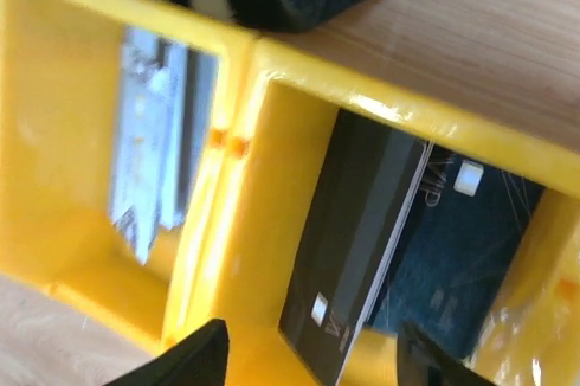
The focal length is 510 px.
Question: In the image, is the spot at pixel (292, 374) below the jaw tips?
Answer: Yes.

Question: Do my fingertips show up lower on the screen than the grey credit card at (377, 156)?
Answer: Yes.

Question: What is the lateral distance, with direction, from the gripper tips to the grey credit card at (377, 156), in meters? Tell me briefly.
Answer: 0.023 metres right, roughly.

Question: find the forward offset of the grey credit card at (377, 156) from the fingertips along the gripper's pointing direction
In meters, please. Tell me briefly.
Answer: About 0.080 metres along the axis.

